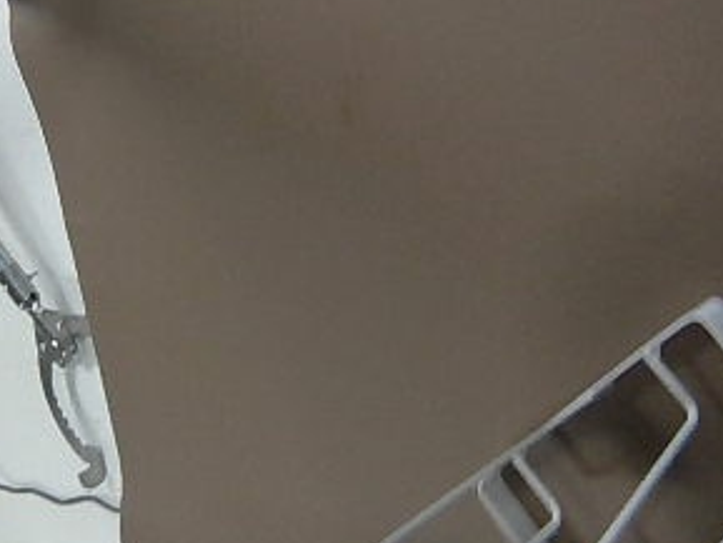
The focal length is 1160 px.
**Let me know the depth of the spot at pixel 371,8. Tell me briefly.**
Somewhere near 44.8 cm.

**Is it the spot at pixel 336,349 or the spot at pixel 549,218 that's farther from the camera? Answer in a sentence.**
I'd go with the spot at pixel 336,349.

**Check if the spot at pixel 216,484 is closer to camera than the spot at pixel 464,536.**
no

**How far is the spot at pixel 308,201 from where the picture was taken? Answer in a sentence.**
That's 50.5 cm.

